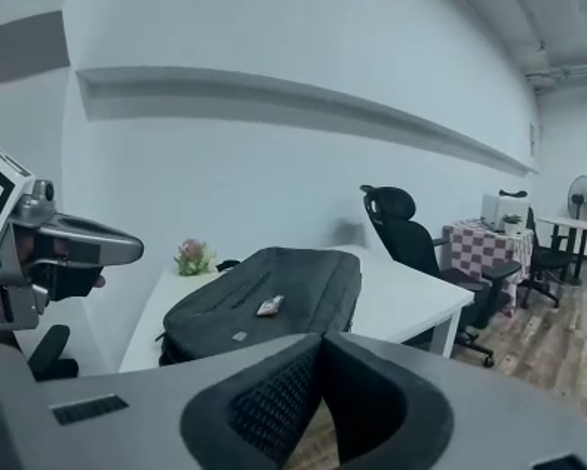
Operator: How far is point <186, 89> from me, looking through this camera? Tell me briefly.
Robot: From the lens, point <186, 89> is about 809 millimetres away.
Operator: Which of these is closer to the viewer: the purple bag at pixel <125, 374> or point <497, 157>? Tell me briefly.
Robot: No purple bag in view, so I can't say.
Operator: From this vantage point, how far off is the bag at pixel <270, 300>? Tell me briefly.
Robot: From where the picture was taken, the bag at pixel <270, 300> is about 470 millimetres away.
